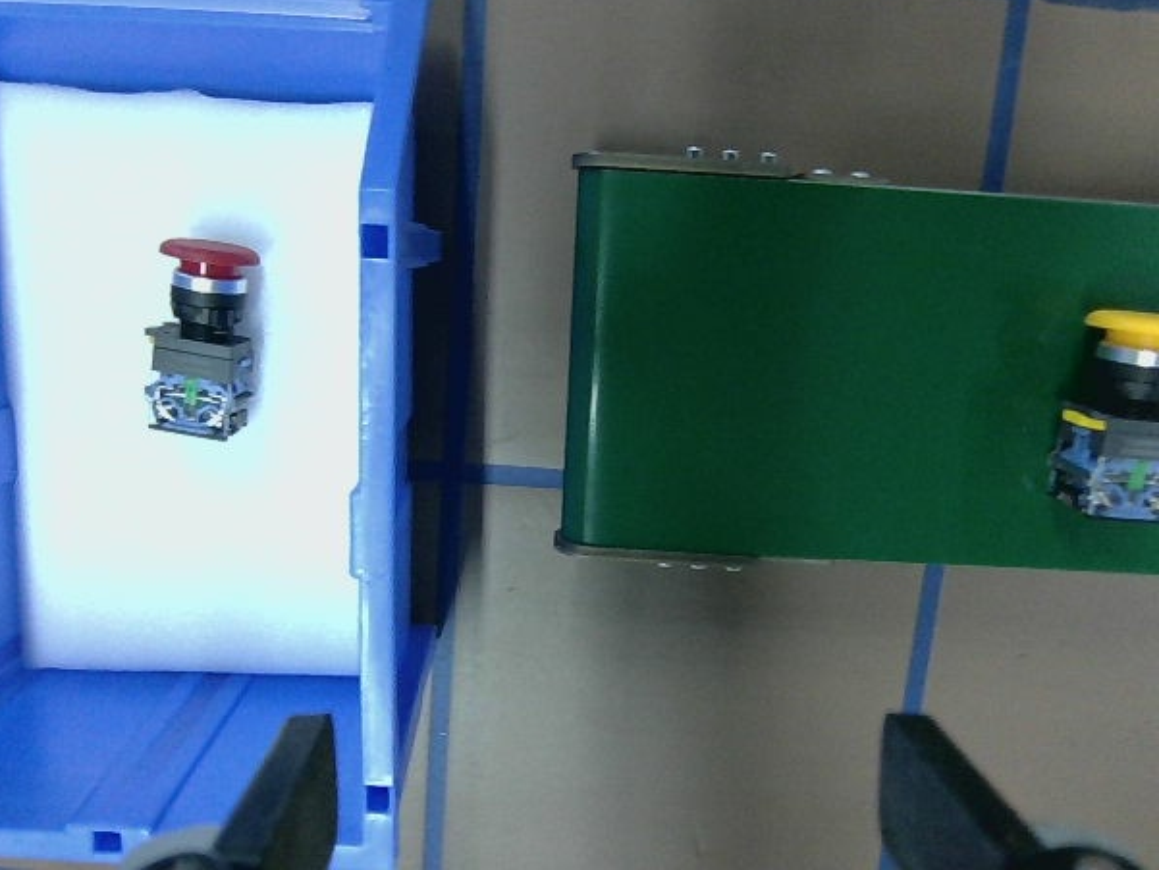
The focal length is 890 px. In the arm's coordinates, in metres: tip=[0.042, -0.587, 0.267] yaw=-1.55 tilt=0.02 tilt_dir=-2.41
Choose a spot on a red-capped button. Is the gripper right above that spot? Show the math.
Red-capped button: at (205, 257)
Where the gripper would land: (573, 486)
Gap right in the picture ≈ -0.141 m
Gap up in the picture ≈ 0.094 m
Picture right, in the arm's axes = (cos(yaw), sin(yaw)) = (cos(-1.55), sin(-1.55)) = (0.021, -1.000)
Picture up, in the arm's axes = (-sin(yaw), cos(yaw)) = (1.000, 0.021)
Move = gap right × picture right + gap up × picture up = -0.141 × (0.021, -1.000) + 0.094 × (1.000, 0.021) = (0.091, 0.143) m
Target = tip + move = (0.042, -0.587) + (0.091, 0.143) = (0.133, -0.444) m
Length of the move = √(0.091² + 0.143²) = 0.169 m
Lined up (within 0.02 m)? 0.169 ≥ 0.02, so no
